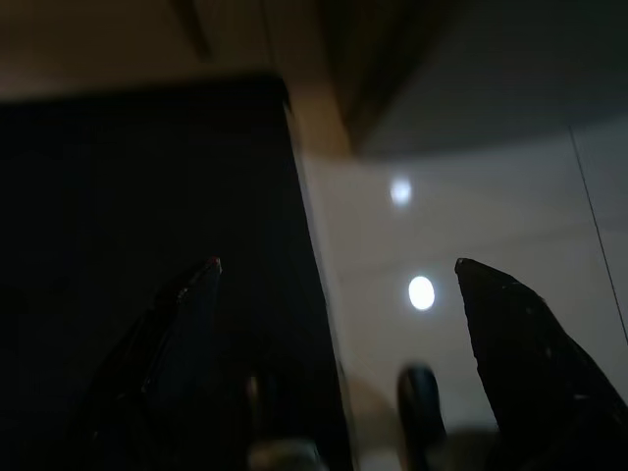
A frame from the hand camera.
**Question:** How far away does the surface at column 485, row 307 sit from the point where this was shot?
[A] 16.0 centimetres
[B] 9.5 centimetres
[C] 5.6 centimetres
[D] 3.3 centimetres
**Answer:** [B] 9.5 centimetres

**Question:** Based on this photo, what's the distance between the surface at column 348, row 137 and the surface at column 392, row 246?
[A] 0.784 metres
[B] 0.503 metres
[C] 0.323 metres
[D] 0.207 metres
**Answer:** [D] 0.207 metres

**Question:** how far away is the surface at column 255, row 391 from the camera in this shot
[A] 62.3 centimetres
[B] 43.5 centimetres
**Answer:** [A] 62.3 centimetres

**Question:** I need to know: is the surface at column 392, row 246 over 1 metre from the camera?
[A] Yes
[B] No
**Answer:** [B] No

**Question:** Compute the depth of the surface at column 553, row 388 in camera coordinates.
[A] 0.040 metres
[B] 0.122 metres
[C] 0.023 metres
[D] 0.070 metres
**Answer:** [D] 0.070 metres

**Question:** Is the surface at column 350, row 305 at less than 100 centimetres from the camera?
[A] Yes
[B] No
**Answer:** [A] Yes

